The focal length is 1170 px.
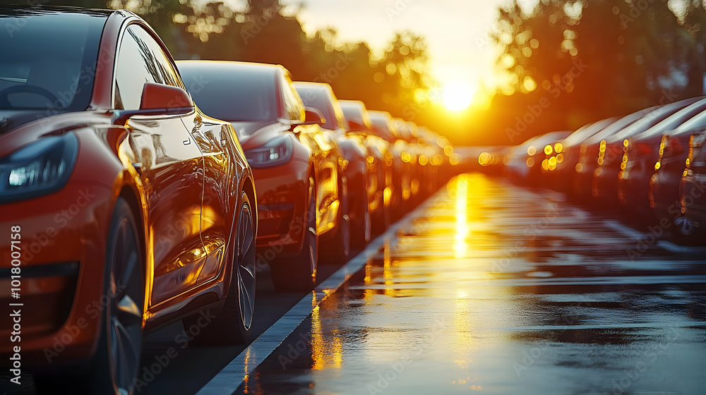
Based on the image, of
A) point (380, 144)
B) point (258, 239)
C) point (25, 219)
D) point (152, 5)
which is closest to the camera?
point (25, 219)

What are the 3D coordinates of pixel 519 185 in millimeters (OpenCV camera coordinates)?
(5812, -432, 40906)

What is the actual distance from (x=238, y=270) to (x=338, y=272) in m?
3.95

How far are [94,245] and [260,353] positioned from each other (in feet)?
7.78

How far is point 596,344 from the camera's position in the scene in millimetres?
6074

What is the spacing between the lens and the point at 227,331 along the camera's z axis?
6.18 meters

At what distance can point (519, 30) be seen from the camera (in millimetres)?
60875

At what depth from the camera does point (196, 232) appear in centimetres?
524

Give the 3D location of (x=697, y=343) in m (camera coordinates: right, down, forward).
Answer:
(1.79, 0.76, 6.08)

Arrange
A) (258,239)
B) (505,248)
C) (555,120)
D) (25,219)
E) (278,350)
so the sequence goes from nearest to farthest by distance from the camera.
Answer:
(25,219) < (278,350) < (258,239) < (505,248) < (555,120)

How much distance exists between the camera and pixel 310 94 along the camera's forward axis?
12672 millimetres

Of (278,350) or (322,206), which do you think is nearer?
(278,350)

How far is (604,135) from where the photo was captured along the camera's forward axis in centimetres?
2020

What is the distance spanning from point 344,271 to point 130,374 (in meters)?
6.07

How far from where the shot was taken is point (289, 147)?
848 centimetres

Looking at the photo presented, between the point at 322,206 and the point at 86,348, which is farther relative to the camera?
the point at 322,206

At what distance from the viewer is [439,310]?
7.57 metres

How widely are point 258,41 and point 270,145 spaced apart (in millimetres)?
44180

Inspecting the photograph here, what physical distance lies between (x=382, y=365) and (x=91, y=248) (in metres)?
2.18

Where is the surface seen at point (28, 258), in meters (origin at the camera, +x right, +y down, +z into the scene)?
(-1.00, 0.19, 3.59)

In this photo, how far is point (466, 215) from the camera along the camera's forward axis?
19812 mm

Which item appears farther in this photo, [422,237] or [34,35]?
[422,237]

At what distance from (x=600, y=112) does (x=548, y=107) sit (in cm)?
1497
